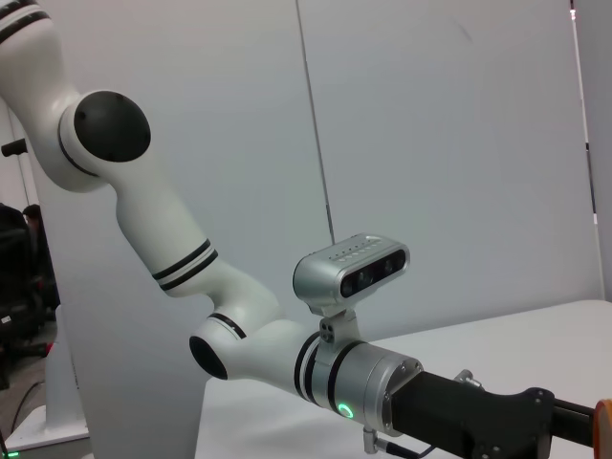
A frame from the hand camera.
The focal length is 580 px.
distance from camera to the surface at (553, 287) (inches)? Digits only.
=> 36.2
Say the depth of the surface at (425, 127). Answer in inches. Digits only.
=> 34.1
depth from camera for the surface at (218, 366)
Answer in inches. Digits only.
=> 22.8
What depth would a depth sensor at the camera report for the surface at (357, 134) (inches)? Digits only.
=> 33.6
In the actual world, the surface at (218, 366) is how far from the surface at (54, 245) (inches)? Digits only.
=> 14.8
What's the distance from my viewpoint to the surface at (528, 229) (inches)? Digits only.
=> 35.6
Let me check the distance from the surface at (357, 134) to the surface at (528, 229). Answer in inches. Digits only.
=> 12.1
